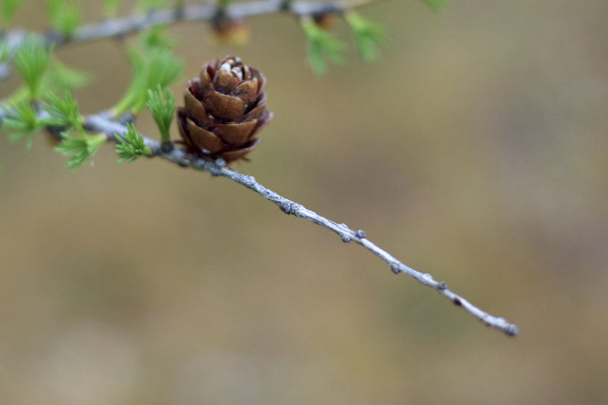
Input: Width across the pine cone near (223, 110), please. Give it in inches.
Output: 0.9
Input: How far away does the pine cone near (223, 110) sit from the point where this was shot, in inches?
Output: 7.0
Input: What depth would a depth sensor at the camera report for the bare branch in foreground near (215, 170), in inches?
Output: 6.9
